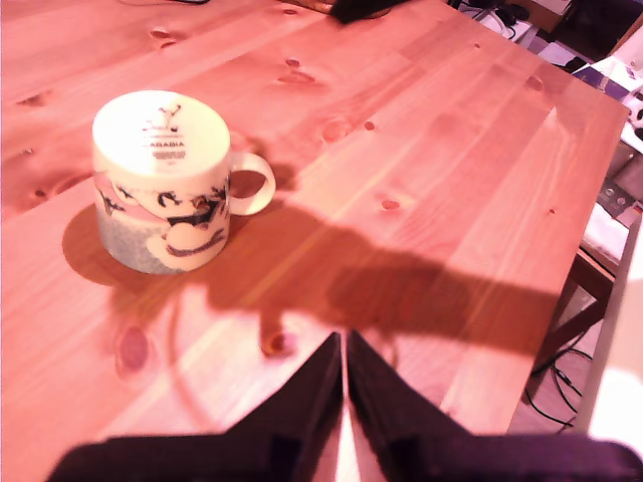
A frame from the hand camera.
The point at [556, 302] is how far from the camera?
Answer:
roughly 36.5 centimeters
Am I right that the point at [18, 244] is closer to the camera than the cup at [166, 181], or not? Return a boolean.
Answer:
false
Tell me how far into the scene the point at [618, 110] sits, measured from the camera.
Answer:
roughly 60.3 centimeters
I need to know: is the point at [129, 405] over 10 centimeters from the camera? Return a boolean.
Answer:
true
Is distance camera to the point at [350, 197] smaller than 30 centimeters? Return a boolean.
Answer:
false
